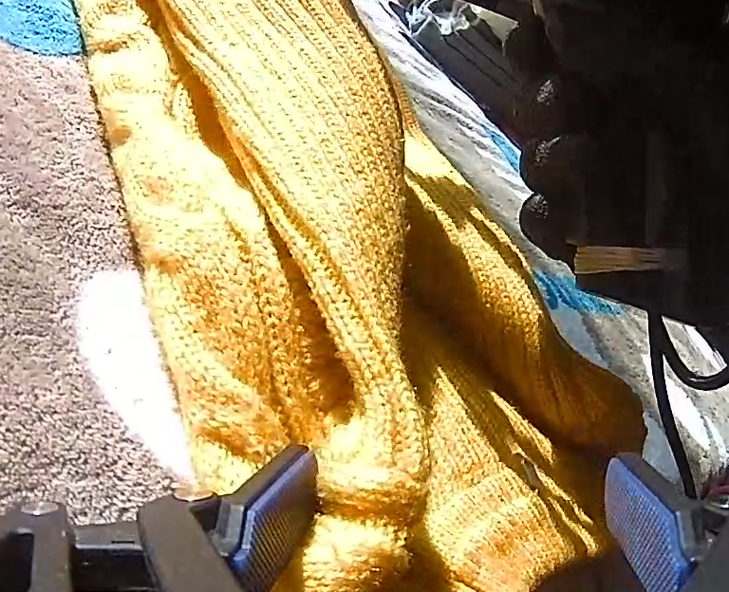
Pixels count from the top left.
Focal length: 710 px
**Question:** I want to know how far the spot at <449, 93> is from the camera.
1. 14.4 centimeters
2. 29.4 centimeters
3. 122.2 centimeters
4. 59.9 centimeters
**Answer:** 4

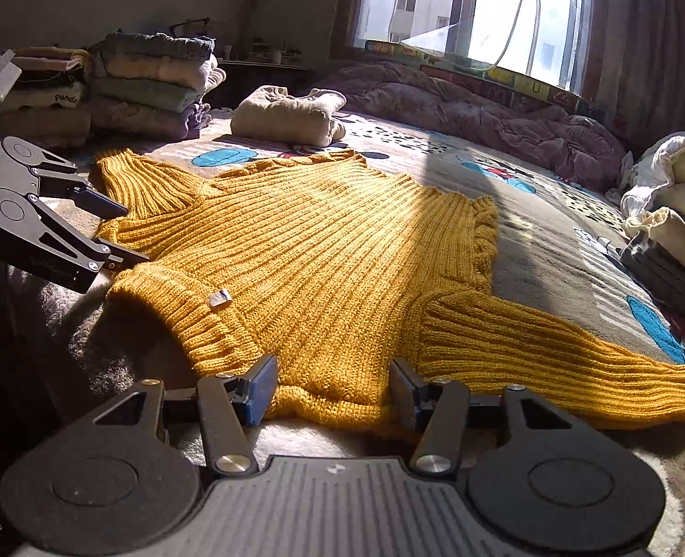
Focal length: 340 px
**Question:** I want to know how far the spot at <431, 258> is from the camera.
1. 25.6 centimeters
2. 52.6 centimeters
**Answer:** 1

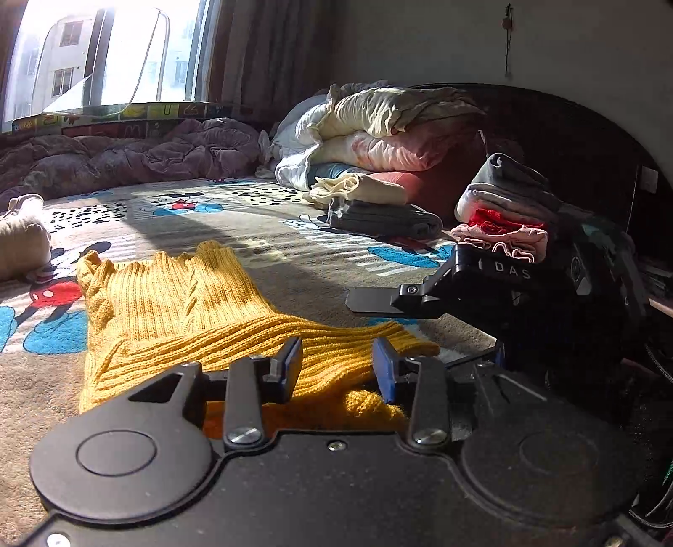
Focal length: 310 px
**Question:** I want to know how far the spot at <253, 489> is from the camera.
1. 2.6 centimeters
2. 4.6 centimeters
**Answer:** 2

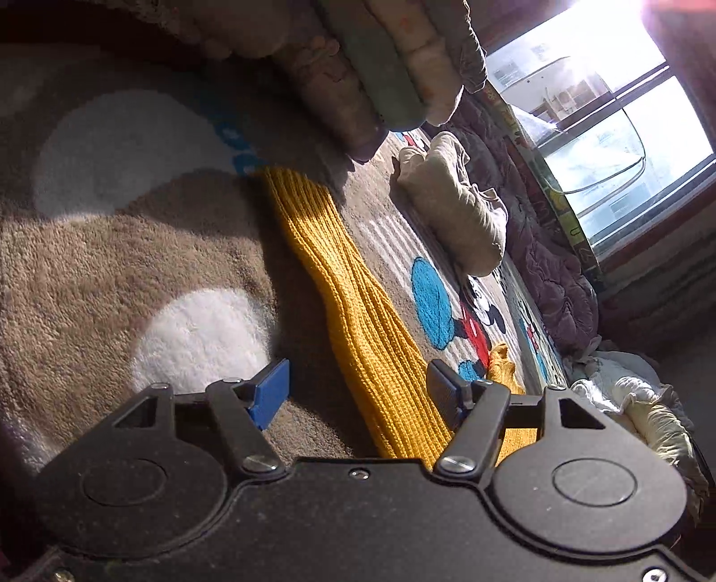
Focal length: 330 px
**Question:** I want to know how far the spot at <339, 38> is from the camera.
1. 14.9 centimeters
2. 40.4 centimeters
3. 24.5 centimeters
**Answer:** 3

